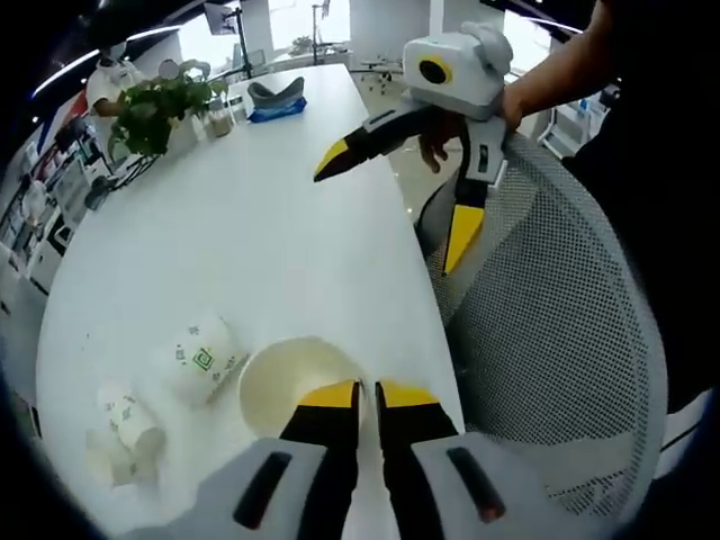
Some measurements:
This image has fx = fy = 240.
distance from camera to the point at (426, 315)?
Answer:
24.3 cm
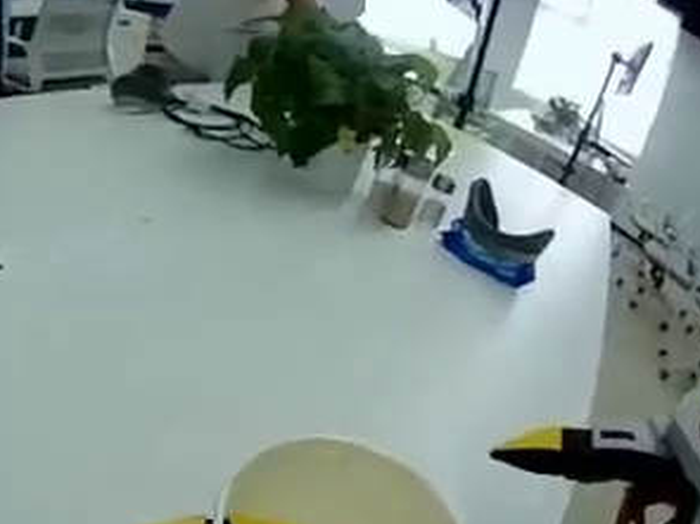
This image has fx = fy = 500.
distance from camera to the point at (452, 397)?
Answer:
53.0 cm
